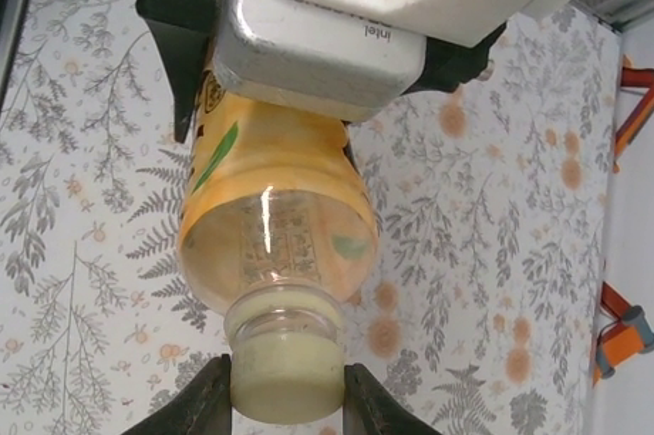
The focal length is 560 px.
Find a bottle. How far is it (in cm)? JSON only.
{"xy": [279, 232], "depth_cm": 16.0}
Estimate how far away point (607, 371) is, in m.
0.736
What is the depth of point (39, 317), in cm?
42.9
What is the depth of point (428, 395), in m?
0.596
